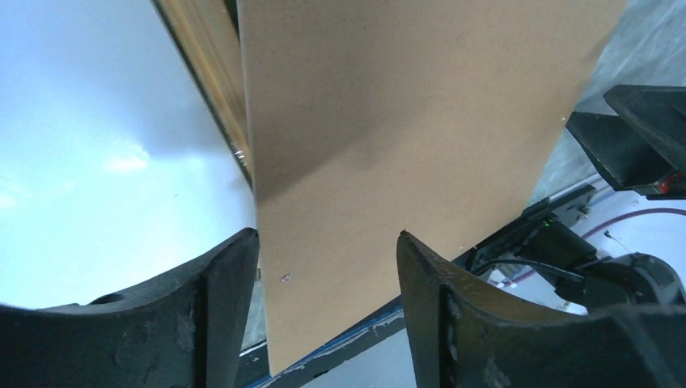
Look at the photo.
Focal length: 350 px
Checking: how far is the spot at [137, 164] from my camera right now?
164 mm
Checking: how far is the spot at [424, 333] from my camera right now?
102 mm
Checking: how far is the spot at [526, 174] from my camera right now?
339 mm
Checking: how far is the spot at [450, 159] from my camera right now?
239 mm
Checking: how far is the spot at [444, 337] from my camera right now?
81 mm
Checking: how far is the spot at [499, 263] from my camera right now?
421 mm
